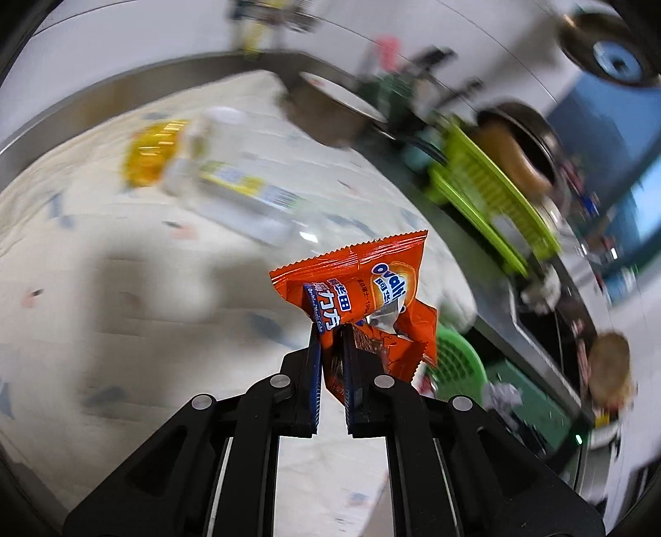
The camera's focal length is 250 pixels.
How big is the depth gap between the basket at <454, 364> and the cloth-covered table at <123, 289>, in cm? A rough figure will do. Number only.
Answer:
31
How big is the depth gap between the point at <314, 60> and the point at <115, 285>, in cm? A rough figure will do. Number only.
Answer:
30
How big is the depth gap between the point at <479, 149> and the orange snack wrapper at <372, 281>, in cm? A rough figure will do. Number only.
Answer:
30
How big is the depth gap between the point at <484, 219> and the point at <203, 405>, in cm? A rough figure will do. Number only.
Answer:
45
